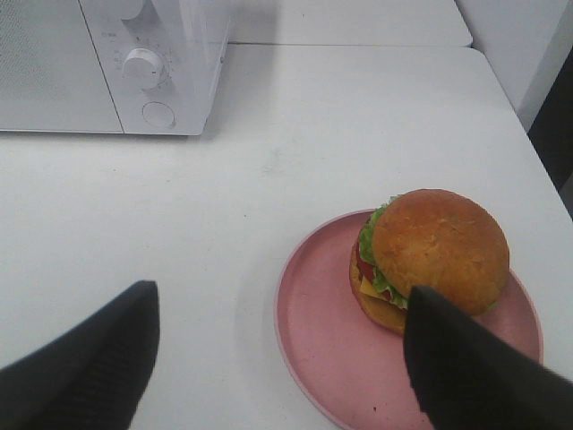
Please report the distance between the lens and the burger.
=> 12.2 in
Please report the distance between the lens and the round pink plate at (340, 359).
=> 14.0 in
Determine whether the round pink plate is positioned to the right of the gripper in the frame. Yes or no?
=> Yes
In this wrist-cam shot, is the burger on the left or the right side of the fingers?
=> Right
